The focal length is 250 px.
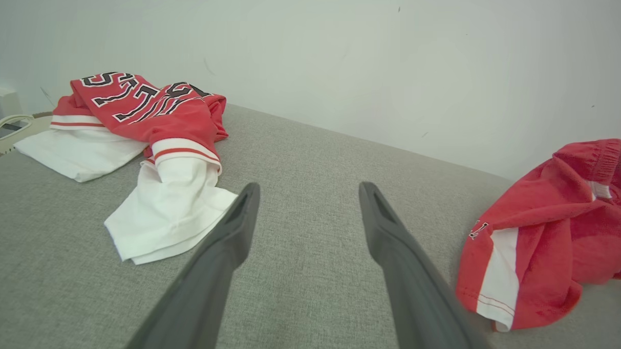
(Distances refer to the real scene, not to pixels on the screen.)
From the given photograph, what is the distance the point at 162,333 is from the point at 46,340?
0.140m

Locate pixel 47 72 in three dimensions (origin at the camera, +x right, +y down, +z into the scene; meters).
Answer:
(-0.656, -0.255, 0.568)

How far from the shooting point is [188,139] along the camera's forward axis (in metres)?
0.205

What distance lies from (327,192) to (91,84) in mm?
285

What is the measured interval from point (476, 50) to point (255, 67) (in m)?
0.486

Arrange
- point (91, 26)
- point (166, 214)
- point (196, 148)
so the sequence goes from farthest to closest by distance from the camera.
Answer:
point (91, 26)
point (196, 148)
point (166, 214)

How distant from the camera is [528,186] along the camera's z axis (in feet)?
0.862

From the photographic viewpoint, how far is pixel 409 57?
54.4cm

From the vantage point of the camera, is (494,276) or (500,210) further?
(500,210)

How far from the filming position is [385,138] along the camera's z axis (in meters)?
0.628

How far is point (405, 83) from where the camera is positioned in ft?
1.863

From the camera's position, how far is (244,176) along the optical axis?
25.4 centimetres

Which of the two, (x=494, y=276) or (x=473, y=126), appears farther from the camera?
(x=473, y=126)

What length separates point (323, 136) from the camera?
40.5 centimetres

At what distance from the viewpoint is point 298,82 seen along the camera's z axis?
574mm

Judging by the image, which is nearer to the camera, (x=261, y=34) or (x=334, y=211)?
(x=334, y=211)

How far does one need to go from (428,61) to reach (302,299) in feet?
1.871

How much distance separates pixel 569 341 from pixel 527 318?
2.40 inches

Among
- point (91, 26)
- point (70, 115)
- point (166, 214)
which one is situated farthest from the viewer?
point (91, 26)

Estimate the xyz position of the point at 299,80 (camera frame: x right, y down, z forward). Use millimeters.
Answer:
(-26, -216, 572)

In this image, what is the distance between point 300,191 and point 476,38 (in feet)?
1.784

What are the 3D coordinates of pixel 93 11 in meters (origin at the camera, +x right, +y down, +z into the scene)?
(-0.477, -0.361, 0.513)

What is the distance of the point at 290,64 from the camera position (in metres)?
0.557
